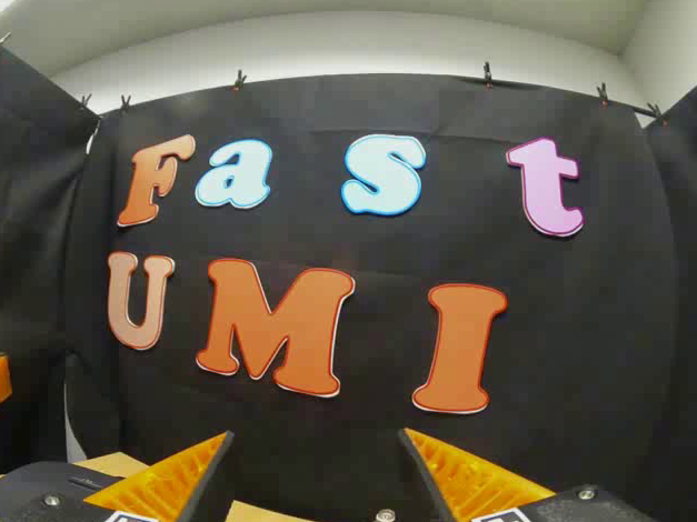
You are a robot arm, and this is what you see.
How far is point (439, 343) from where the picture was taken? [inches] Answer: 28.3 inches.
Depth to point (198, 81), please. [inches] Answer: 45.9 inches.
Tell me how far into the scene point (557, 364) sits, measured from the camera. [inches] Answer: 25.9 inches.
